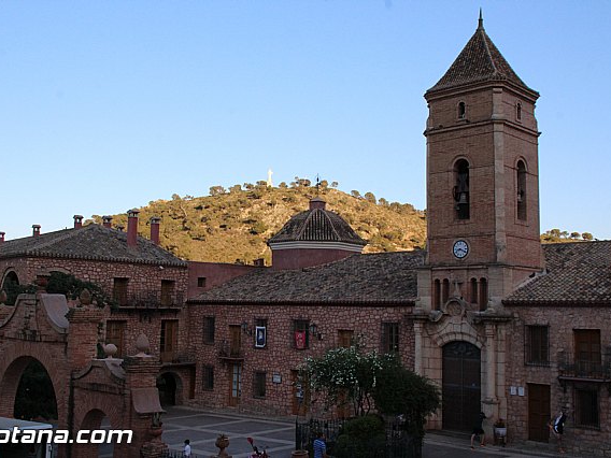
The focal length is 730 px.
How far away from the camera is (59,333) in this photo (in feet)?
60.6

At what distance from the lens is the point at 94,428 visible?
1808 centimetres

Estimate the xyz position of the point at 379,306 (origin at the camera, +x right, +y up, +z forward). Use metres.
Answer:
(3.06, -3.23, 30.21)

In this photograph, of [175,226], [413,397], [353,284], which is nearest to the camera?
[413,397]

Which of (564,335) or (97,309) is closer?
(97,309)

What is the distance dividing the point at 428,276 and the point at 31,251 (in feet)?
58.9

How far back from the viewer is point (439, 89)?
28753mm

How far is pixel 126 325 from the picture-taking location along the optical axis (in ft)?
120

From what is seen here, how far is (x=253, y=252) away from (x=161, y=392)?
3448cm

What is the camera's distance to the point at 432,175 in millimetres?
29022

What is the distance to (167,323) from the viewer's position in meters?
38.2

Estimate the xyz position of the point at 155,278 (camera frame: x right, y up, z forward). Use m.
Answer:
(-7.79, -2.60, 38.03)

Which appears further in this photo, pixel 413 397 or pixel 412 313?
pixel 412 313

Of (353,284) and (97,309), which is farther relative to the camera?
(353,284)

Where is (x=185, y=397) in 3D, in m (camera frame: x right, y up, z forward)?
(-6.25, -8.77, 38.10)

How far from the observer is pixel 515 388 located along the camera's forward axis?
25.8 m

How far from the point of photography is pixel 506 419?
2593cm

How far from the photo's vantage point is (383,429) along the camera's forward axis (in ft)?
72.7

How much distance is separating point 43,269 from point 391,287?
51.9 ft

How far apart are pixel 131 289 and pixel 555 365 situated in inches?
831

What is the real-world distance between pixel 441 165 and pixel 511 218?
3.54 meters

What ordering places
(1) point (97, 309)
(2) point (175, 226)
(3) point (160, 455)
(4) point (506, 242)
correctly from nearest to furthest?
(3) point (160, 455), (1) point (97, 309), (4) point (506, 242), (2) point (175, 226)

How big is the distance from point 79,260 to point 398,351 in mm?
15862
